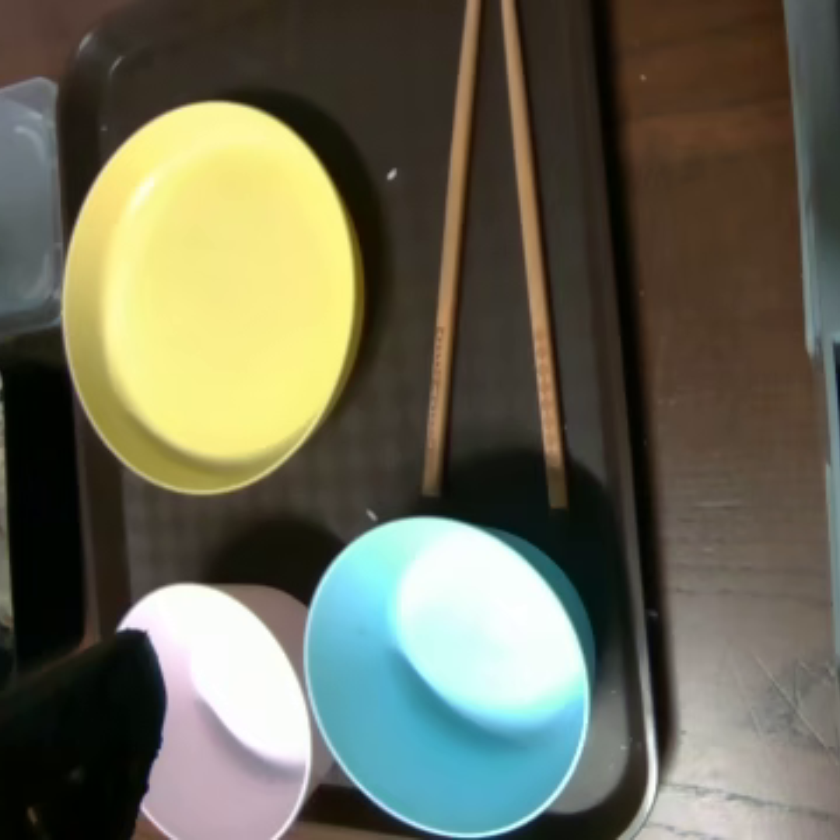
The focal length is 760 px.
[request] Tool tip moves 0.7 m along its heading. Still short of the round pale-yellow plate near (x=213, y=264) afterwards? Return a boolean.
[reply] False
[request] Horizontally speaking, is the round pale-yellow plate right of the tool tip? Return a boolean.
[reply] False
